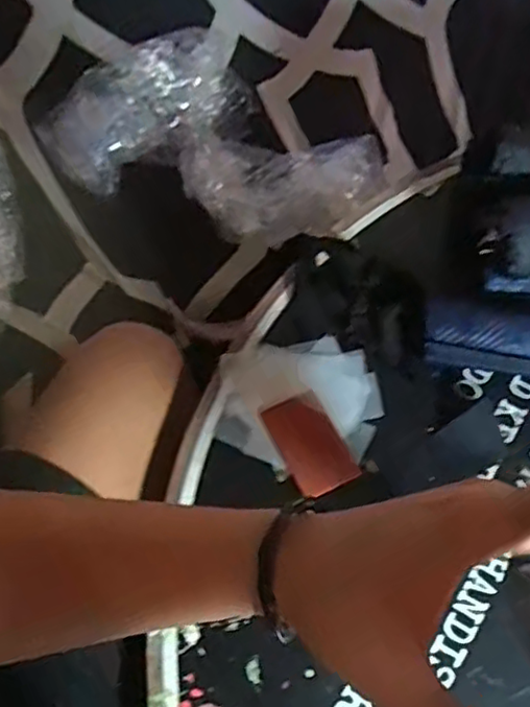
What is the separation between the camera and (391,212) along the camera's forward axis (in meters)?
0.661

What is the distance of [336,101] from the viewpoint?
1140 millimetres

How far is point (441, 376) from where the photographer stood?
553 mm

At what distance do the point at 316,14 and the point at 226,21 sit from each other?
0.470ft

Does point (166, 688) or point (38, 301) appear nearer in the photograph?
point (166, 688)

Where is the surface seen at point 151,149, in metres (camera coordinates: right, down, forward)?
(-0.162, -0.291, 1.031)

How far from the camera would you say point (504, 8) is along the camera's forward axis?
1155 mm

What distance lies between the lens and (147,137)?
40.22 inches

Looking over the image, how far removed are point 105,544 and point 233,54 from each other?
92.1 centimetres

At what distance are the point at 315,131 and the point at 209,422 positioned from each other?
2.448 feet

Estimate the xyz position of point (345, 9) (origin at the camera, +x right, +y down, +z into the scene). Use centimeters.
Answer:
(12.9, -52.3, 110.0)

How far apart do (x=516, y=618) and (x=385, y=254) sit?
33.8 cm

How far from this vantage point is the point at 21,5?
1.087 meters

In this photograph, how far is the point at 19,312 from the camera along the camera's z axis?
0.938 meters

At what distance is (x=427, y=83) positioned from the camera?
3.793 feet

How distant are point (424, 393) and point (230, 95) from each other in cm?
64.9

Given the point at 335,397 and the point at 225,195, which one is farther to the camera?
the point at 225,195

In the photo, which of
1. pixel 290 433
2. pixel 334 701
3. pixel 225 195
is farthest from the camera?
pixel 225 195

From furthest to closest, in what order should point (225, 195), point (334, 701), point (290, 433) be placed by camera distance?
point (225, 195) → point (290, 433) → point (334, 701)

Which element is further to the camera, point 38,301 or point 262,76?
point 262,76

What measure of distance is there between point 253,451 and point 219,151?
59.5 centimetres

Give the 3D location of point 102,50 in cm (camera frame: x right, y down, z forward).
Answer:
(-28.2, -52.4, 127.5)

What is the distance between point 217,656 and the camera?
0.458 metres
